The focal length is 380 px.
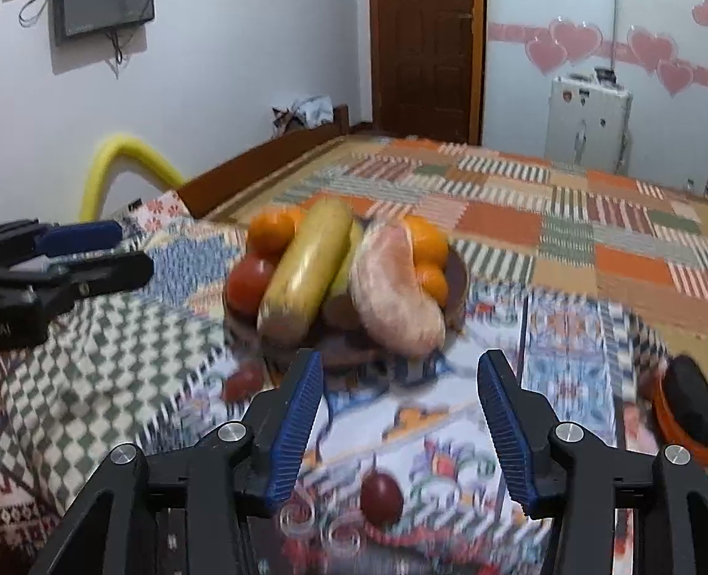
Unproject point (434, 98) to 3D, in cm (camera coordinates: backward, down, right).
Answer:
(-247.4, -136.4, 56.2)

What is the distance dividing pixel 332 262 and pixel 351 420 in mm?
102

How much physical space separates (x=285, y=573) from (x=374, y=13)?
302.4cm

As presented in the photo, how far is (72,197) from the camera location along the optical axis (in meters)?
1.041

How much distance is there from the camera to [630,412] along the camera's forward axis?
0.614ft

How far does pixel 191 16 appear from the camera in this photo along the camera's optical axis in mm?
1215

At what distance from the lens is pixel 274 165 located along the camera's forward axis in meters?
1.113

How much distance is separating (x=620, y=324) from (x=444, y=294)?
0.155m

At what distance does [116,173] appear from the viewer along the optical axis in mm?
1182

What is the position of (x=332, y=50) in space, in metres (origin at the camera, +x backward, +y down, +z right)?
(-2.215, -1.583, -0.187)

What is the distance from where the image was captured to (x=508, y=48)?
5.251 feet

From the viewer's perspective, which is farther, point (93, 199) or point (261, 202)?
point (93, 199)

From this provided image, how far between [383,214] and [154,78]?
3.727ft

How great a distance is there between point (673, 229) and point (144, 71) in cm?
183.5

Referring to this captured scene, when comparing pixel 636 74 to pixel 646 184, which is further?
pixel 636 74

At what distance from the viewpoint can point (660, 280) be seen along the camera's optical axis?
571mm

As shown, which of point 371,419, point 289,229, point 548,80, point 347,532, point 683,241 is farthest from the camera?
point 548,80

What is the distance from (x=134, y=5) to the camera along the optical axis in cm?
90.0

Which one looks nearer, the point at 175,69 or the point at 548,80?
the point at 175,69

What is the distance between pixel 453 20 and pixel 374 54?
0.661 m

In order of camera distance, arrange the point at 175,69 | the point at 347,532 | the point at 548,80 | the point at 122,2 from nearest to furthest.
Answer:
the point at 347,532 → the point at 122,2 → the point at 175,69 → the point at 548,80

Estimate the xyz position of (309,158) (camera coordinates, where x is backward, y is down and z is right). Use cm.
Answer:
(-122.7, -43.0, -15.4)

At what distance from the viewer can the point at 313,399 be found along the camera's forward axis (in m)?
0.108
